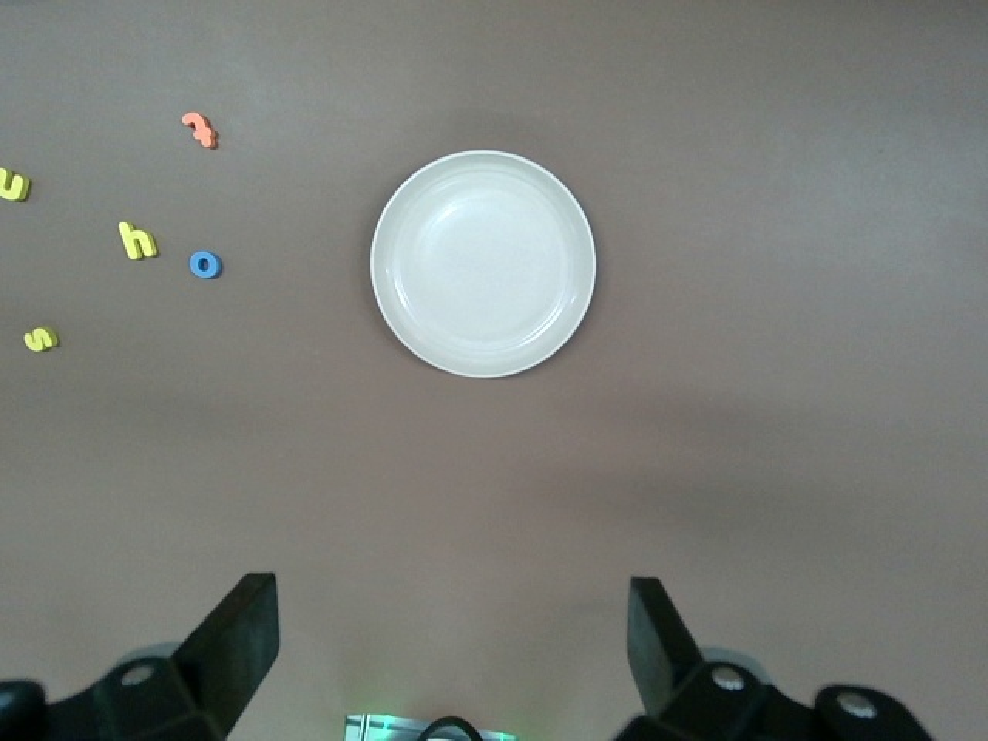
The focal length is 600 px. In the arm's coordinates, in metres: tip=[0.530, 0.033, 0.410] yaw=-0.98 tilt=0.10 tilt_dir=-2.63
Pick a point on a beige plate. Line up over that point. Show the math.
Beige plate: pixel (483, 263)
Going straight down, the gripper lands at: (484, 345)
Error right in the picture ~ 0.000 m
Error up in the picture ~ 0.076 m
Picture right, in the arm's axes = (cos(yaw), sin(yaw)) = (cos(-0.98), sin(-0.98)) = (0.557, -0.830)
Picture up, in the arm's axes = (-sin(yaw), cos(yaw)) = (0.830, 0.557)
Move = error right * picture right + error up * picture up = 0.000 * (0.557, -0.830) + 0.076 * (0.830, 0.557) = (0.063, 0.042) m
Target = tip + move = (0.530, 0.033) + (0.063, 0.042) = (0.593, 0.075) m
Distance to move = sqrt(0.063**2 + 0.042**2) = 0.076 m
Lined up before the move (within 0.02 m)? 0.076 >= 0.02, so no
